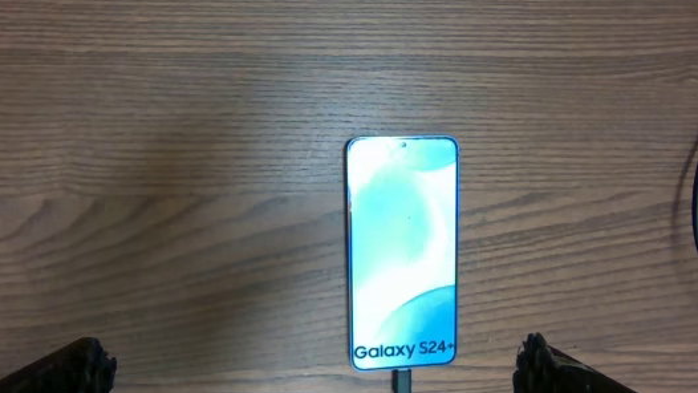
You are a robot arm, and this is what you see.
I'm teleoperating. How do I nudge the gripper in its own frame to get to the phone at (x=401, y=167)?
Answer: 0.055 m to the right / 0.028 m down / 0.197 m forward
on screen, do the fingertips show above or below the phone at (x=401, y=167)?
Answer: Below
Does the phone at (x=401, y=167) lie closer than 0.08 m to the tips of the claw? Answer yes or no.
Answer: No
